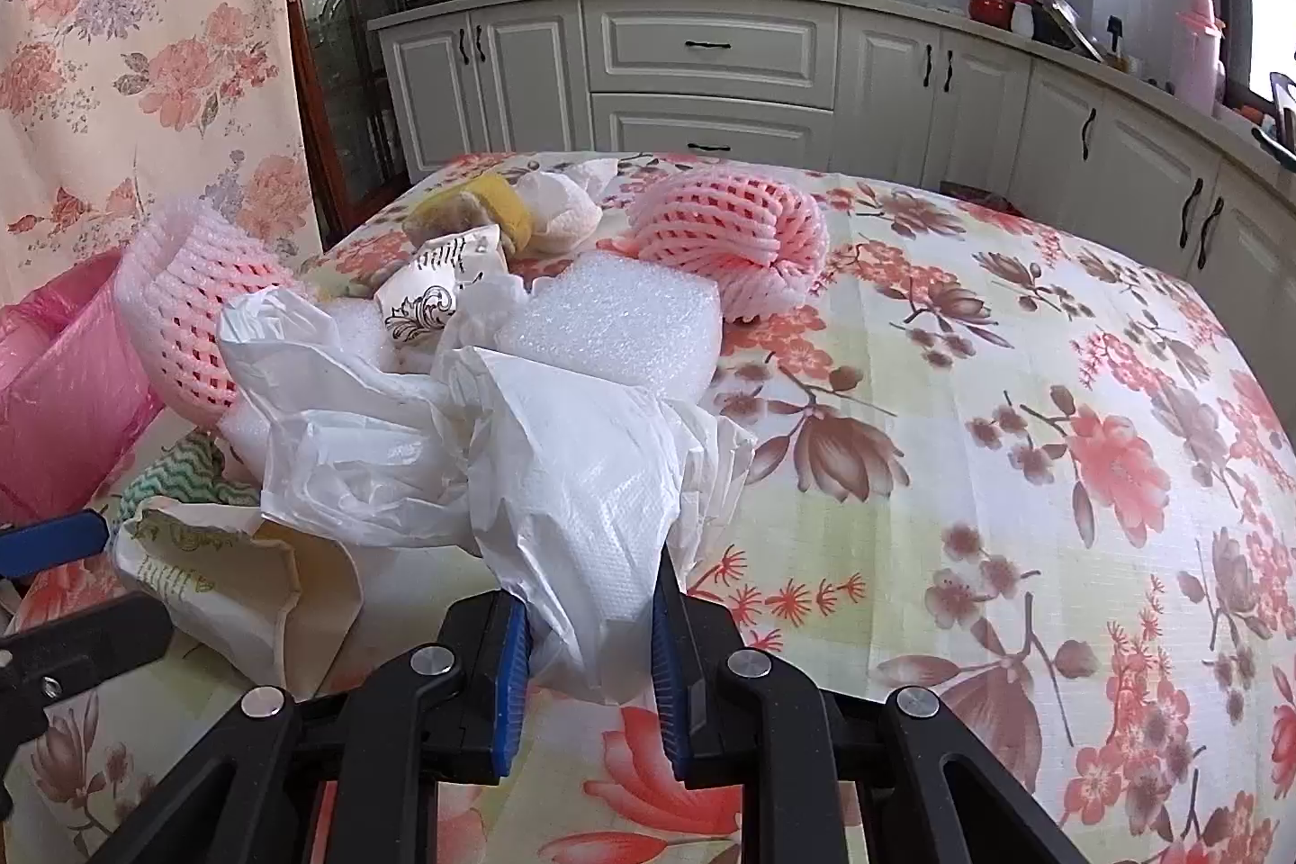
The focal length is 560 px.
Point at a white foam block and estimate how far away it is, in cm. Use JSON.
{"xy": [624, 320], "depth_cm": 19.1}
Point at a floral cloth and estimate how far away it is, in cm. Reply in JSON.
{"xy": [1023, 491], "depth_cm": 17.6}
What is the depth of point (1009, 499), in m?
0.175
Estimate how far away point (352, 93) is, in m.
1.771
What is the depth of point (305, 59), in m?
1.391
